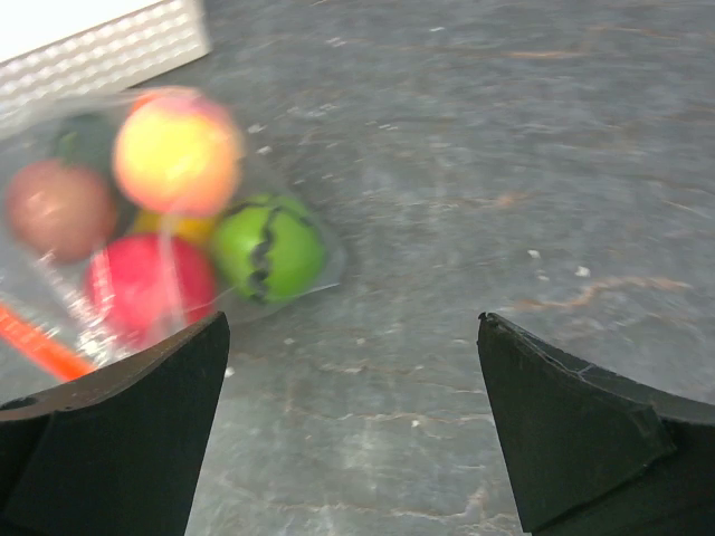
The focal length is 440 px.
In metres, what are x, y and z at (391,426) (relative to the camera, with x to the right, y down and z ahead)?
(0.028, 0.126, 0.351)

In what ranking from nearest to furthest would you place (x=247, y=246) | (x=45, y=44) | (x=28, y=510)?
(x=28, y=510) < (x=247, y=246) < (x=45, y=44)

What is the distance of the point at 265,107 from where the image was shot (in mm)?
417

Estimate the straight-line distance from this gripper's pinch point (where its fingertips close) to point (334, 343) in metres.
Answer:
0.220

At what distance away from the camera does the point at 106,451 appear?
0.255ft

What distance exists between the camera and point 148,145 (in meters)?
0.253

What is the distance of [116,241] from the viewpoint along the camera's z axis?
26.5cm

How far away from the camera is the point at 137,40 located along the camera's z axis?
0.368 metres

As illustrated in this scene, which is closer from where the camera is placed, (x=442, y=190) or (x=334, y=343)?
(x=334, y=343)

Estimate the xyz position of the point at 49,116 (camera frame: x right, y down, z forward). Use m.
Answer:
(-0.280, -0.139, 0.392)

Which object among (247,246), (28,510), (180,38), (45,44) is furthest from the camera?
(180,38)

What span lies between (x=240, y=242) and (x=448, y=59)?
304 millimetres

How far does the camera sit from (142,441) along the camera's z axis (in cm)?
9.0

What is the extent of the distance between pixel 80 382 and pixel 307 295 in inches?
11.26

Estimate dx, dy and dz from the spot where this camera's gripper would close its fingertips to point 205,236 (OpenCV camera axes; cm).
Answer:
(-10.2, -3.9, 14.7)

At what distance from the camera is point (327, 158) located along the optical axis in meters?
0.408

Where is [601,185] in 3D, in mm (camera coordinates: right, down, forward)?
(237, -81, 420)

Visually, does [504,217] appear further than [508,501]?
Yes

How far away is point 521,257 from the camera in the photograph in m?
0.395

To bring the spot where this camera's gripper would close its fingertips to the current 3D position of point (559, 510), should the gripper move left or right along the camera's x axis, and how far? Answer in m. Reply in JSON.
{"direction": "right", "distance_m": 0.045}

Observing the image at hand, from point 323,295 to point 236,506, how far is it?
176 millimetres

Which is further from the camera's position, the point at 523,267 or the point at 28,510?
the point at 523,267

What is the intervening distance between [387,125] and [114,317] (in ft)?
0.961

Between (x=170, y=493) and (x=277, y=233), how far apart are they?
209 millimetres

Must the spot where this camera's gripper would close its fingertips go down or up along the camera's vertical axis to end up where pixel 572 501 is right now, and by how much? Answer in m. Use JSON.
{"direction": "down", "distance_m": 0.030}

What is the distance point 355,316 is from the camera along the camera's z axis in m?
0.372

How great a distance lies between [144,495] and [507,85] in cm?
46.7
